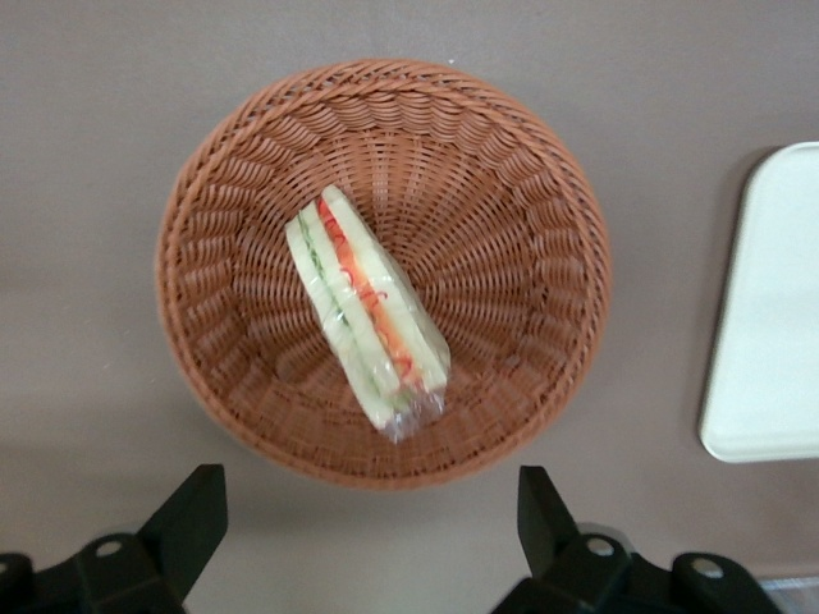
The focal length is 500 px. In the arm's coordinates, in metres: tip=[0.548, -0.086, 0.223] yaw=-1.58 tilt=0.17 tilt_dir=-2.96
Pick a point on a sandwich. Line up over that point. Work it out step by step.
Sandwich: pixel (365, 307)
Where the gripper would land: (382, 341)
Offset right in the image ≈ -0.009 m
Offset up in the image ≈ 0.015 m
Image right, in the arm's axes = (cos(yaw), sin(yaw)) = (cos(-1.58), sin(-1.58)) = (-0.009, -1.000)
Image up, in the arm's axes = (-sin(yaw), cos(yaw)) = (1.000, -0.009)
Move = offset right × image right + offset up × image up = -0.009 × (-0.009, -1.000) + 0.015 × (1.000, -0.009) = (0.015, 0.009) m
Target = tip + move = (0.548, -0.086) + (0.015, 0.009) = (0.563, -0.077) m
Length of the move = √(0.015² + 0.009²) = 0.017 m
Lined up before moving (within 0.02 m)? 0.017 < 0.02, so yes
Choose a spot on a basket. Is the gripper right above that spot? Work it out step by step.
Basket: pixel (512, 218)
Where the gripper would land: (382, 341)
Offset right in the image ≈ 0.091 m
Offset up in the image ≈ 0.053 m
Image right, in the arm's axes = (cos(yaw), sin(yaw)) = (cos(-1.58), sin(-1.58)) = (-0.009, -1.000)
Image up, in the arm's axes = (-sin(yaw), cos(yaw)) = (1.000, -0.009)
Move = offset right × image right + offset up × image up = 0.091 × (-0.009, -1.000) + 0.053 × (1.000, -0.009) = (0.052, -0.091) m
Target = tip + move = (0.548, -0.086) + (0.052, -0.091) = (0.600, -0.177) m
Length of the move = √(0.052² + (-0.091)²) = 0.105 m
Lined up (within 0.02 m)? 0.105 ≥ 0.02, so no
